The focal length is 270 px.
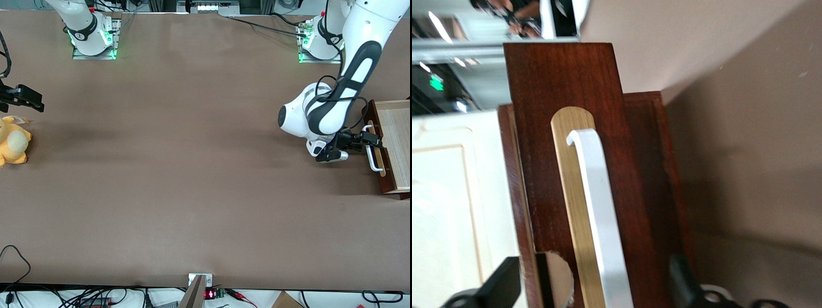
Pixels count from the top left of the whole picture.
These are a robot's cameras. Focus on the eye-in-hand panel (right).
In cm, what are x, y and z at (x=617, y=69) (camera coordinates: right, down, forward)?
(0.0, -6.0, 19.3)

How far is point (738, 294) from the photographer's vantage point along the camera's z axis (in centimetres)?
25.3

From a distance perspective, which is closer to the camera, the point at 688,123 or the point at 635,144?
the point at 688,123

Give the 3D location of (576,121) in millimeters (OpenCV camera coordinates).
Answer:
(-26, -21, 172)

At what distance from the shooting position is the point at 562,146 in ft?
0.538

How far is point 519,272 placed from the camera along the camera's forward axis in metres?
0.143

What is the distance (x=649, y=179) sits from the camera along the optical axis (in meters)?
0.335

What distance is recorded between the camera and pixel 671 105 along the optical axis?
1.052ft

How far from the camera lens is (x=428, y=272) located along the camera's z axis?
0.868 feet

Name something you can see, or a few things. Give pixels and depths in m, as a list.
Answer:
- tan strip (571, 200): 0.159 m
- handle (605, 228): 0.136 m

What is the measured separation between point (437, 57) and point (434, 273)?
0.590m

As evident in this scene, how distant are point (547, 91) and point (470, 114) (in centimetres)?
16.4

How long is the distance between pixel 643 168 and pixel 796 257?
0.183 m

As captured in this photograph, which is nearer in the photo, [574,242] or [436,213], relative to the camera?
[574,242]

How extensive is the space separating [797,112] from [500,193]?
0.278 m

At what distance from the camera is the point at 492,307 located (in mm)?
111

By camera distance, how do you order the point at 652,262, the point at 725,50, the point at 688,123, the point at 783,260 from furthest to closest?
the point at 688,123, the point at 725,50, the point at 783,260, the point at 652,262

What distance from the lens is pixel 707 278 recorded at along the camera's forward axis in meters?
0.301
